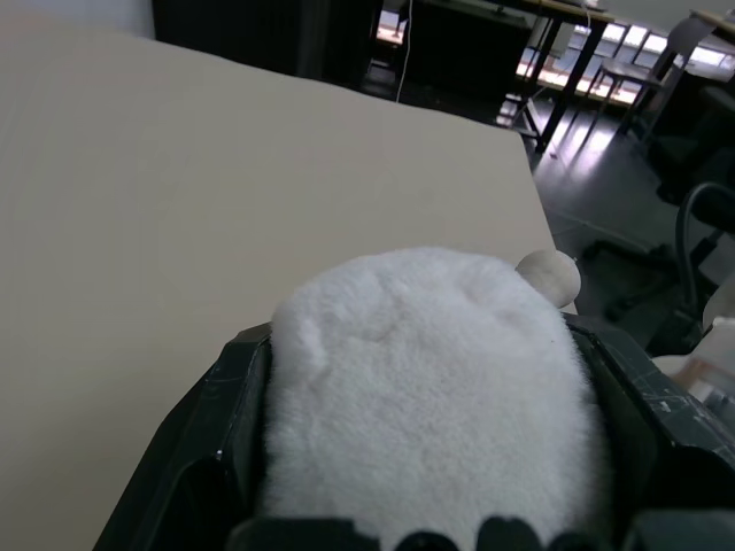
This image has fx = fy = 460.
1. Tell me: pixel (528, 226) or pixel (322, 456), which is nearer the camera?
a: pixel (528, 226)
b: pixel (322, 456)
b
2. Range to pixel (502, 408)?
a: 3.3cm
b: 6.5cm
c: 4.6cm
b
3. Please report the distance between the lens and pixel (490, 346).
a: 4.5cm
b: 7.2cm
b
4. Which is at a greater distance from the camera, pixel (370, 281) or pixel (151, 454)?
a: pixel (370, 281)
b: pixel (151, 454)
a
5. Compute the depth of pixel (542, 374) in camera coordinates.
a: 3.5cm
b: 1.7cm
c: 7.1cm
c
